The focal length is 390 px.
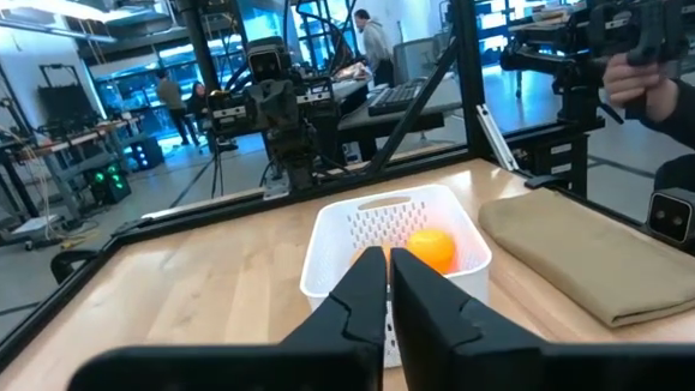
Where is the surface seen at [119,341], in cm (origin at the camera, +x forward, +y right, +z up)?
(44.3, -26.1, -16.7)

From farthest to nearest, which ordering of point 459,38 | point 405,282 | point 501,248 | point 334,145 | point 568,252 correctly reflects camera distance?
point 334,145, point 459,38, point 501,248, point 568,252, point 405,282

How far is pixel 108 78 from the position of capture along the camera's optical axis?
4483mm

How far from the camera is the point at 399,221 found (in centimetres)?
46.7

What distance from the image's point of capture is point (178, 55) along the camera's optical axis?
4592 mm

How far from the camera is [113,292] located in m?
0.561

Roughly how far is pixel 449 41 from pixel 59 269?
80.5 centimetres

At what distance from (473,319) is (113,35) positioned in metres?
5.518

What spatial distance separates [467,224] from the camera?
0.360m

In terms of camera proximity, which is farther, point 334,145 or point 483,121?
point 334,145

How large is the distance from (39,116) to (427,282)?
5141mm

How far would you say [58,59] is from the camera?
4.294 meters

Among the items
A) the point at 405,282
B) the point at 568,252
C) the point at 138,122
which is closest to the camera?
the point at 405,282

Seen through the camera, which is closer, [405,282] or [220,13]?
[405,282]

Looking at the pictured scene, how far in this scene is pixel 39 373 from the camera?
0.416 m

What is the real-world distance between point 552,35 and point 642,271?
0.625m

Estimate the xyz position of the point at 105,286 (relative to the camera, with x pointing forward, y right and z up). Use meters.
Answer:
(0.588, -0.366, -0.137)

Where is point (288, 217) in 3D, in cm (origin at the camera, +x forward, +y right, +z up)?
(70.0, -10.5, -4.0)

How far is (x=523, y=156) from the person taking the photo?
2.667 ft

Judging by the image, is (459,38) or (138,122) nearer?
(459,38)

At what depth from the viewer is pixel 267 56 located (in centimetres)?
58.8

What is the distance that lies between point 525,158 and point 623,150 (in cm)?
271.8

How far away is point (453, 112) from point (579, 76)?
305 mm
